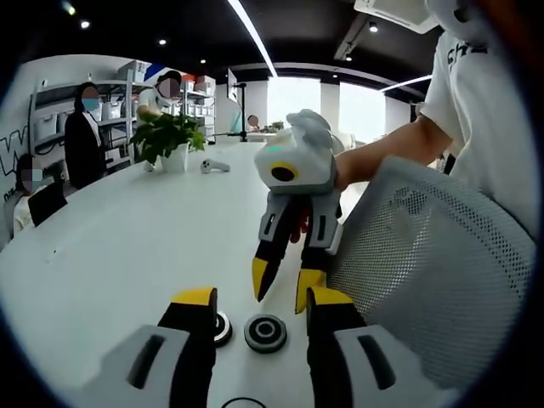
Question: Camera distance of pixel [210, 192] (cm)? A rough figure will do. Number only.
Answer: 52

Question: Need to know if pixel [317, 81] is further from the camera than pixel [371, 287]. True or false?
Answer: true

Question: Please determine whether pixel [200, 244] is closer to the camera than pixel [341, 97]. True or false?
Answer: true

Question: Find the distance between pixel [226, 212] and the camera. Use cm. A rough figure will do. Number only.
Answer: 41

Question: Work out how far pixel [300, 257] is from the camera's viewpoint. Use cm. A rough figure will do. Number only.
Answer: 28

